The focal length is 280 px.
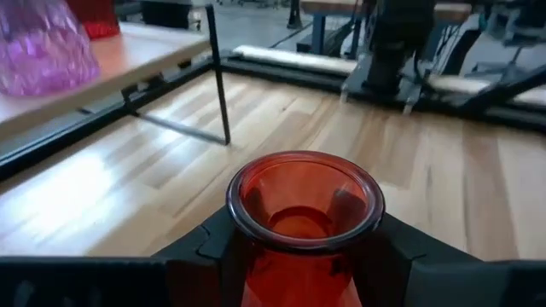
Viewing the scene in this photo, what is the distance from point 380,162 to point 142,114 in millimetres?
382

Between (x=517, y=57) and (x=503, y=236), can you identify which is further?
(x=517, y=57)

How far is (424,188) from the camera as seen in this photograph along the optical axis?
317 millimetres

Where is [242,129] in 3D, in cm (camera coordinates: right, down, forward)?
(-4.9, -4.1, 42.5)

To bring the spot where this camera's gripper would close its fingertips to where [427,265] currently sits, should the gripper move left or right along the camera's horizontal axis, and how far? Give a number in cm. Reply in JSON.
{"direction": "right", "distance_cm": 2.0}

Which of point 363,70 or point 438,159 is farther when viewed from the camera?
point 363,70

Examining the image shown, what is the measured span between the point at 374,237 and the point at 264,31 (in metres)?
4.341

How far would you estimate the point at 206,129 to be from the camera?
0.427 m

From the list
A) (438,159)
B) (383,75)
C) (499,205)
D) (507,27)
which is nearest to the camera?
(499,205)

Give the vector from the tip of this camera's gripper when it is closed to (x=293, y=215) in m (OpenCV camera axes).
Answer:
(-0.004, 0.001, -0.015)

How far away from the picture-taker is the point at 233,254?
0.215 feet

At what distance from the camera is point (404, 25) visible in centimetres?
39.5

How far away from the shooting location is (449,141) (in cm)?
39.4

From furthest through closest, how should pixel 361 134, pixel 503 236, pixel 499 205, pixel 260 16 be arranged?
pixel 260 16
pixel 361 134
pixel 499 205
pixel 503 236

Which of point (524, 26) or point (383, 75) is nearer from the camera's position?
point (383, 75)

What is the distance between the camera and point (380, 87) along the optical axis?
0.471 metres

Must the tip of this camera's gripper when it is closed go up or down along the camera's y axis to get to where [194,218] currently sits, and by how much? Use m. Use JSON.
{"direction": "down", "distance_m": 0.046}

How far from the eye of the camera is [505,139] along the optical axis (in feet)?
1.294

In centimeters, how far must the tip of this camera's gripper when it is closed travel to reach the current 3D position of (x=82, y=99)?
18.6

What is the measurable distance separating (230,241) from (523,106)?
54.6cm

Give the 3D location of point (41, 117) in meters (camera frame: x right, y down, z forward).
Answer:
(-0.154, -0.026, 0.180)

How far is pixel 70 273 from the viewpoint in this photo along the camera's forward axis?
3.5 centimetres

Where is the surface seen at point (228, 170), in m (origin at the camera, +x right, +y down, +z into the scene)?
(-0.058, 0.019, 0.347)

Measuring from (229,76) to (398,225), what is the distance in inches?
22.46

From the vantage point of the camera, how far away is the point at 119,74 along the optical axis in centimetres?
22.0

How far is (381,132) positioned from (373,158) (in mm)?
69

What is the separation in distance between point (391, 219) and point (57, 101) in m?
0.217
